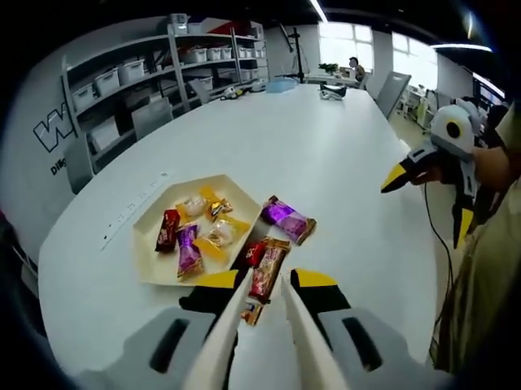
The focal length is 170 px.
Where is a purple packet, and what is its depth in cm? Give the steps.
Pixel: (278, 213)
Endpoints: (265, 203), (310, 234)
Apparent size = √((310 - 265)² + (234 - 203)²) = 55 px
Actual size ≈ 8.0 cm
Depth = focal length · actual size / apparent size = 170 · 8.0 / 55 = 24.7 cm
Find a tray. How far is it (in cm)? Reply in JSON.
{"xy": [156, 267], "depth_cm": 20.0}
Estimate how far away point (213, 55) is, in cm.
206.9
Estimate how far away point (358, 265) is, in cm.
18.1
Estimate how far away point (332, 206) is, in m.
0.259
